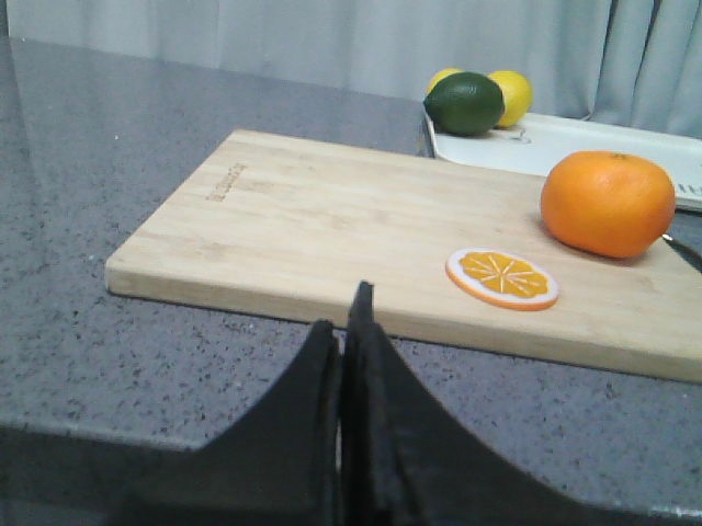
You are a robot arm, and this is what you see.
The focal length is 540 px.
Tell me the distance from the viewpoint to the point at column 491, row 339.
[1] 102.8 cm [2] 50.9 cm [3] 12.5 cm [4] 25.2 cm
4
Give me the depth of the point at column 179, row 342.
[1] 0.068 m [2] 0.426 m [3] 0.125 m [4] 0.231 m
4
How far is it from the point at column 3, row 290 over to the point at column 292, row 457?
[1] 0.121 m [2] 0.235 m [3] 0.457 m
2
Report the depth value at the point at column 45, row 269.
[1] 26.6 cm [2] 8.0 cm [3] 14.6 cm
1
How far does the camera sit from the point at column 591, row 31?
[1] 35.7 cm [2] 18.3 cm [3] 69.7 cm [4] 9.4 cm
3
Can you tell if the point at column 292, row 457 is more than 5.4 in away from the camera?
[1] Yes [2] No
2
